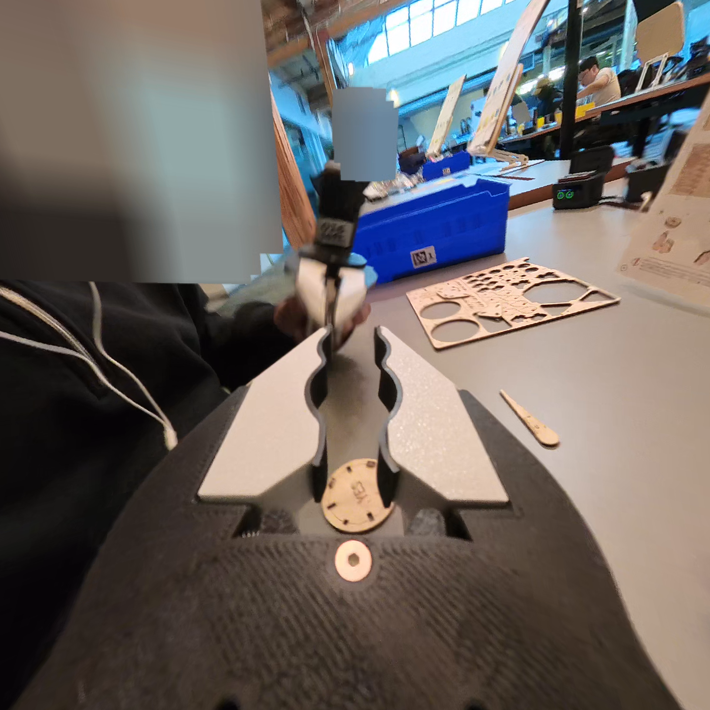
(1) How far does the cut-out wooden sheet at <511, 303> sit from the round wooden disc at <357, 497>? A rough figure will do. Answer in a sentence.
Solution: The straight-line distance between the round wooden disc at <357, 497> and the cut-out wooden sheet at <511, 303> is 28 cm.
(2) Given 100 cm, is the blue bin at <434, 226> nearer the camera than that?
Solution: Yep.
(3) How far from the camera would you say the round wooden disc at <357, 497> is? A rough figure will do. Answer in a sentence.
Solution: From the look of it, the round wooden disc at <357, 497> is 20 cm from the camera.
